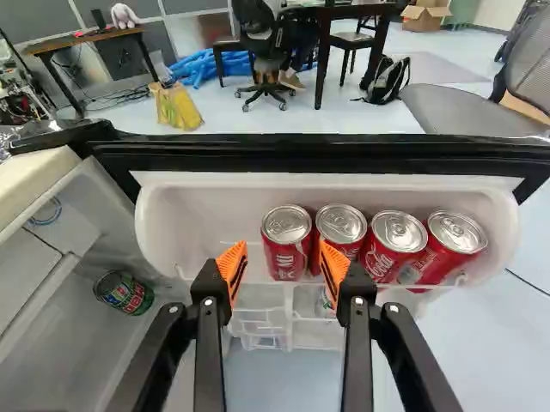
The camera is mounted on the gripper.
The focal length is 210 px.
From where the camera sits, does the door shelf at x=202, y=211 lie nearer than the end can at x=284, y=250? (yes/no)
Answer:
no
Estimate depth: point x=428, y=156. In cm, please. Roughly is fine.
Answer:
19 cm
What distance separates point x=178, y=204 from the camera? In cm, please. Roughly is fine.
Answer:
24 cm
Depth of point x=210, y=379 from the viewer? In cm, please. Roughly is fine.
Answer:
8 cm
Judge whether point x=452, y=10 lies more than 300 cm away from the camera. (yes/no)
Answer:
yes
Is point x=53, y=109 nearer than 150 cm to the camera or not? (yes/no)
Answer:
no
